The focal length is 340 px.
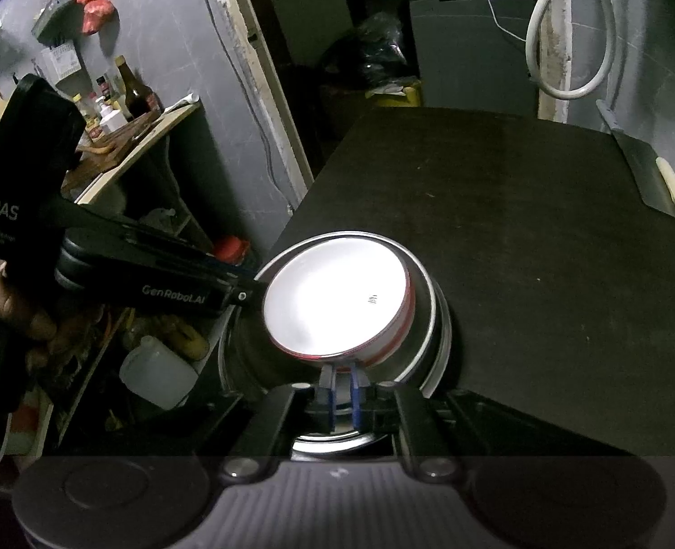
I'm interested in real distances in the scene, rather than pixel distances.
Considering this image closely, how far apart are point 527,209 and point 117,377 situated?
50.47 inches

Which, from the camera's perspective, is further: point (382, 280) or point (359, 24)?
point (359, 24)

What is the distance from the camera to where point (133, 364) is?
0.928 m

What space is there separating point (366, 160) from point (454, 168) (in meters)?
0.113

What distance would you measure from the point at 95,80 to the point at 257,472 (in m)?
1.432

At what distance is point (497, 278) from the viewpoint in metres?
0.258

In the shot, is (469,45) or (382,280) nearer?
(382,280)

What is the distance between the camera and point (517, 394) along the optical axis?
19.5 centimetres

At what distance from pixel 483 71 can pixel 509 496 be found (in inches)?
46.19

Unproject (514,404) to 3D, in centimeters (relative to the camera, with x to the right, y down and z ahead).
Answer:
(12.0, 8.7, 19.2)

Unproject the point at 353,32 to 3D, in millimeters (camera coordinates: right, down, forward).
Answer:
(81, -1281, 1430)

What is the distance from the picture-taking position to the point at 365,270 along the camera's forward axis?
17.8 centimetres

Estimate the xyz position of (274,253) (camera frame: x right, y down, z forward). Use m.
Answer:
(-0.064, -0.021, 0.338)

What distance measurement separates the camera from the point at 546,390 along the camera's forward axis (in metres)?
0.190

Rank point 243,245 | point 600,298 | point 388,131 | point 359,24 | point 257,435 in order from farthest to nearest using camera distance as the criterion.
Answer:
point 359,24 > point 243,245 > point 388,131 > point 600,298 > point 257,435

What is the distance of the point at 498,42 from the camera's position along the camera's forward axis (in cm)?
76.4

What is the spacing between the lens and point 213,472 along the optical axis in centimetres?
5.1

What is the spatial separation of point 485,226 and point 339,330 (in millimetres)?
210

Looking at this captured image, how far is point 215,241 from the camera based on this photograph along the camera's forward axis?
1296 mm

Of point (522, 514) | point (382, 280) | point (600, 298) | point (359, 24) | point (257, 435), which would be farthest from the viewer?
point (359, 24)

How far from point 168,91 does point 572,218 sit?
3.648ft

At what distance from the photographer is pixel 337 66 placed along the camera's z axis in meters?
1.501

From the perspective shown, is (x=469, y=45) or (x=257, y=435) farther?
(x=469, y=45)
